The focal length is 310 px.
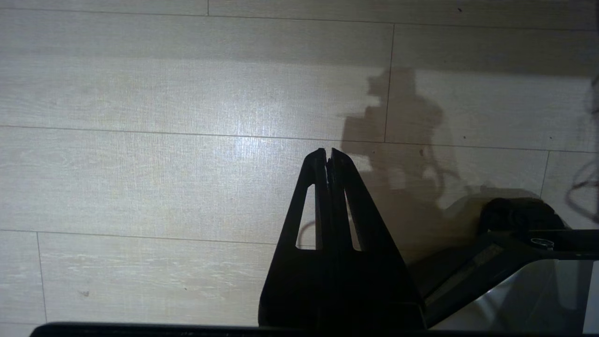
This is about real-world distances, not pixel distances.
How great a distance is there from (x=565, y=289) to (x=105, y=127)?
2.232ft

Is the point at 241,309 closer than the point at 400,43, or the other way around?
the point at 400,43

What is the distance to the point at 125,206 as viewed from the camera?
55.8cm

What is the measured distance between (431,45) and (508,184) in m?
0.279

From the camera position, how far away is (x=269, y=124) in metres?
0.526

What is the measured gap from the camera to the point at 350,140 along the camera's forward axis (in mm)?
529

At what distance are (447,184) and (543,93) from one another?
0.214 metres

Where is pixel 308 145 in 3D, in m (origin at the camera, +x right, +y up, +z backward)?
(0.012, 0.044, -0.531)

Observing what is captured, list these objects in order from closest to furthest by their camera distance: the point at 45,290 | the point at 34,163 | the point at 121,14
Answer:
the point at 121,14
the point at 34,163
the point at 45,290

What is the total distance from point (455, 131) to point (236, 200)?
0.400 meters

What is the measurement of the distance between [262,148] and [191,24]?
0.234 metres

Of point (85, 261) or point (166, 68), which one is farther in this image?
point (85, 261)

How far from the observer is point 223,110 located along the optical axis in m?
0.523

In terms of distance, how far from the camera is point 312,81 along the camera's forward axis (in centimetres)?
51.2

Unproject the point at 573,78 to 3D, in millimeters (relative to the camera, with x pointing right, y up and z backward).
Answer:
(447, 151, -502)

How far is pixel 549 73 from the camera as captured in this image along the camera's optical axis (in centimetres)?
50.1

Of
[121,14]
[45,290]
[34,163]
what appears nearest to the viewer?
[121,14]

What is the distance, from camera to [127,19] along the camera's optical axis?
49.9 cm

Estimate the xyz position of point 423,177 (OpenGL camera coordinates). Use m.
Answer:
(0.214, -0.011, -0.537)

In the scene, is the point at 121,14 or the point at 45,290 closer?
the point at 121,14

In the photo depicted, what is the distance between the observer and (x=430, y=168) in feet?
1.752

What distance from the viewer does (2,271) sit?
0.589 meters

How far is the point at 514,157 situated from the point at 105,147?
721 mm
